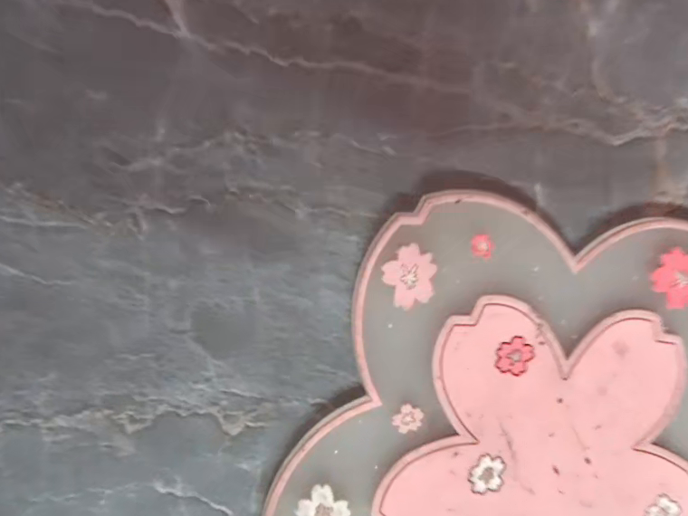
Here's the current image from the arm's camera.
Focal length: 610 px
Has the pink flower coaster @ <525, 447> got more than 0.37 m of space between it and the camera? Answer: no
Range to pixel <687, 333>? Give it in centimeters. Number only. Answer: 16.5
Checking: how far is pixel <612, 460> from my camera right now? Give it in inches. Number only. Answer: 6.4
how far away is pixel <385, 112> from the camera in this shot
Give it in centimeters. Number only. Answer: 16.5
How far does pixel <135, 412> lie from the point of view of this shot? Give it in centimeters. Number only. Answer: 16.2
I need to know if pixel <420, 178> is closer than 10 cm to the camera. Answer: no
